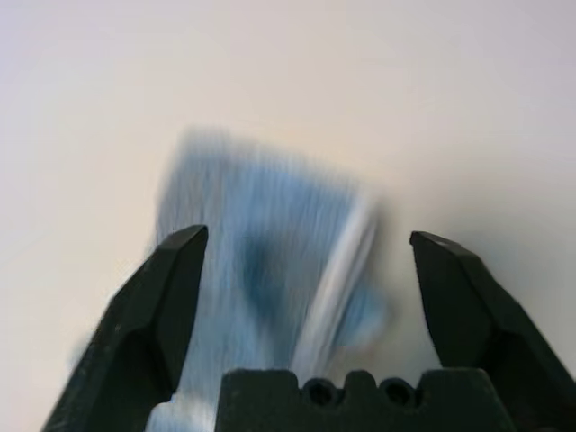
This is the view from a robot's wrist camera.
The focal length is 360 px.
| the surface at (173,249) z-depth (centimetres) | 9.9 |
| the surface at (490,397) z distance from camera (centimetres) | 6.0 |
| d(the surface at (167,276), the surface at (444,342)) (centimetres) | 7.7 |
